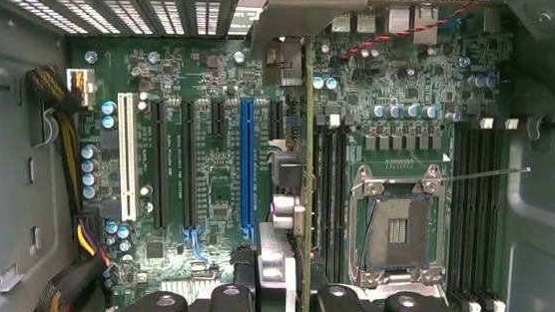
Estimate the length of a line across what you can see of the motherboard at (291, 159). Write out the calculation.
True size: about 27.2 cm
Edges: (83, 173), (453, 149)
Size in pixels = sqrt((453 - 83)^2 + (173 - 149)^2) = 371 px
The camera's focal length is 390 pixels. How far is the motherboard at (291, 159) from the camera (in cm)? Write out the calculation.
Depth = focal length * true size / size in pixels = 390 * 27.2 / 371 = 28.6 cm
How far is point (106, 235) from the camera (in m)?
0.27
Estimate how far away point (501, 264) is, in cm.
31.2
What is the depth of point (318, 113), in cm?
28.4
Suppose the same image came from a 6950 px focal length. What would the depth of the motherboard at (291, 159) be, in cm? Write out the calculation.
Depth = focal length * true size / size in pixels = 6950 * 27.2 / 371 = 509.5 cm
